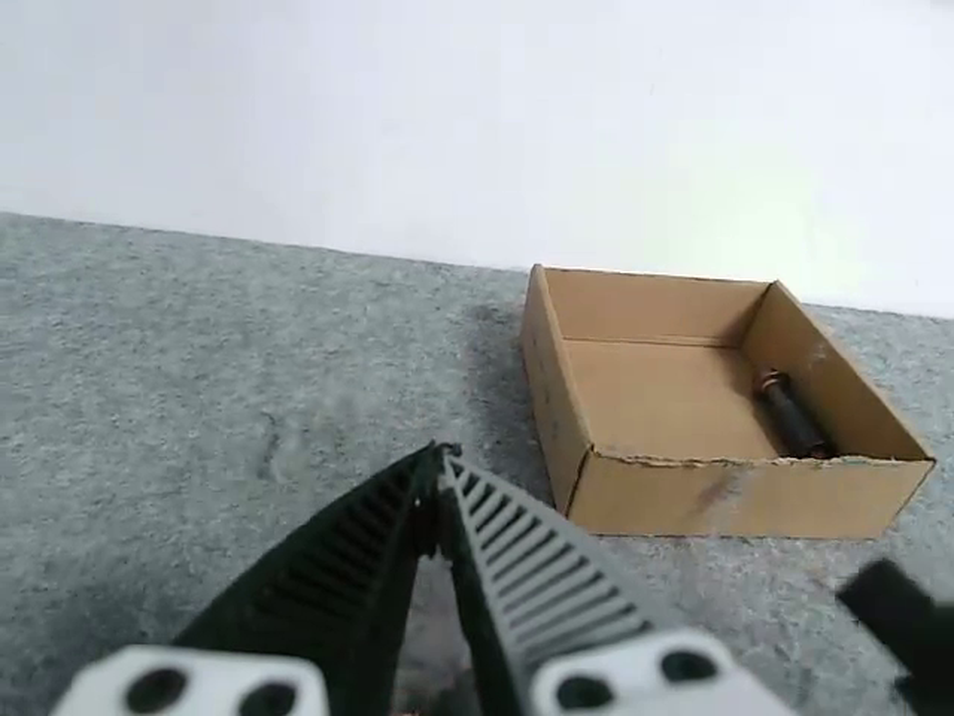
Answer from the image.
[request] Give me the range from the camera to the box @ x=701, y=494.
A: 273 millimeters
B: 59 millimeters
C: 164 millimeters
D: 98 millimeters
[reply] A
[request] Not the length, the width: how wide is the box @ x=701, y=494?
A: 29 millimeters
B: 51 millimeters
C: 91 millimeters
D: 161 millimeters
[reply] D
